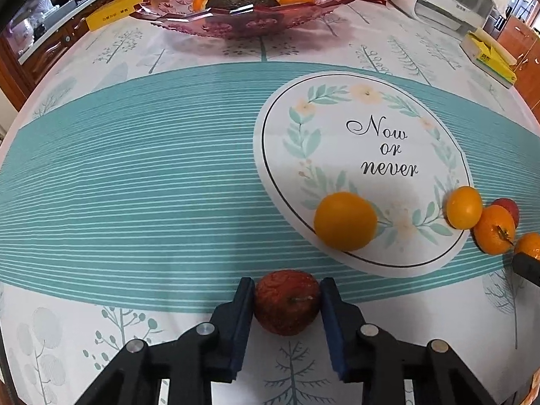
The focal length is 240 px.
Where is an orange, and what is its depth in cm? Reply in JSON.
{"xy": [346, 220], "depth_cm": 11.9}
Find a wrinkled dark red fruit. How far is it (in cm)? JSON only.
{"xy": [285, 295], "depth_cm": 10.2}
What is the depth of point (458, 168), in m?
0.176
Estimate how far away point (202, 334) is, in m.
0.074
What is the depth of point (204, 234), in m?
0.139
